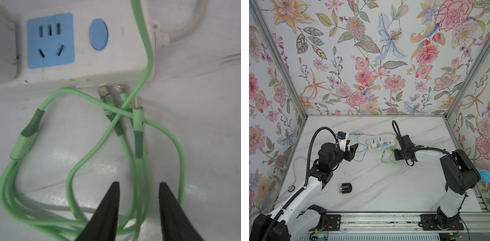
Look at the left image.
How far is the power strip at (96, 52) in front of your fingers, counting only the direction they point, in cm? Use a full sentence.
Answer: The approach depth from the fingertips to the power strip at (96, 52) is about 3.3 centimetres.
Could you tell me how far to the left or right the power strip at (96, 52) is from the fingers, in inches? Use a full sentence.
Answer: In the left-right direction, the power strip at (96, 52) is displaced from the claw by 1.1 inches left.
